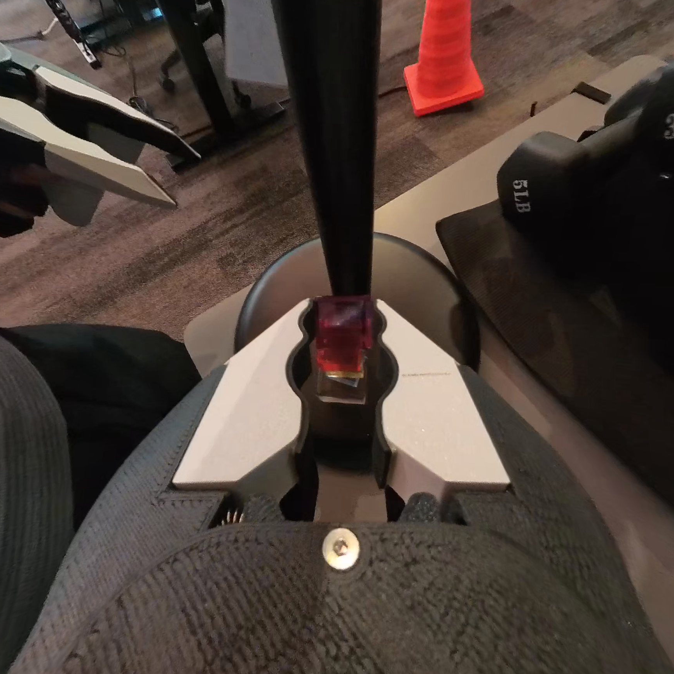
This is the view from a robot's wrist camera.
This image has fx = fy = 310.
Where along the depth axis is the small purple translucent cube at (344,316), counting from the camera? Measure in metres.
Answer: Roughly 0.148 metres from the viewpoint.
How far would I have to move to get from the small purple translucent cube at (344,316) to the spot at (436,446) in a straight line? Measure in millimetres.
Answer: Estimated: 87 millimetres.
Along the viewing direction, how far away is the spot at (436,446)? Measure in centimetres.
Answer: Looks like 7.1 centimetres.
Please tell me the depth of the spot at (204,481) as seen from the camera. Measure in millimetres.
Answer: The depth is 65 millimetres.
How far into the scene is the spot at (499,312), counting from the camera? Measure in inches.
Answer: 12.2 inches, roughly.
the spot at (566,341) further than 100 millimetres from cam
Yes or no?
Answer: yes
